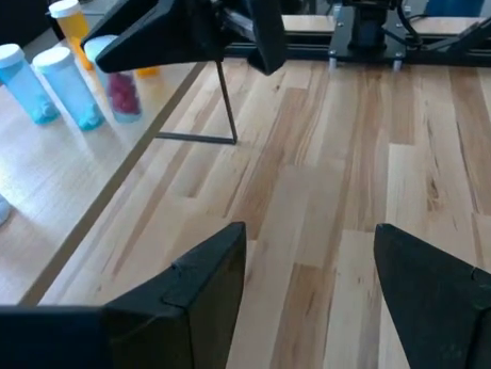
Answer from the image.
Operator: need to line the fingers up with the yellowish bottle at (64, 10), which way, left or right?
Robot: left
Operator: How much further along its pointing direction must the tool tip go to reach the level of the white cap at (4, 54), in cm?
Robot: 18.1
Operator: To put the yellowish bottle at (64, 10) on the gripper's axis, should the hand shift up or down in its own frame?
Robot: up
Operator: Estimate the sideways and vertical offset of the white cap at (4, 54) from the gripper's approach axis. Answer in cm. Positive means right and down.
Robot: [-22.6, -5.6]
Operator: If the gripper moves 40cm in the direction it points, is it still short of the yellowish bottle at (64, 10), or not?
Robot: No
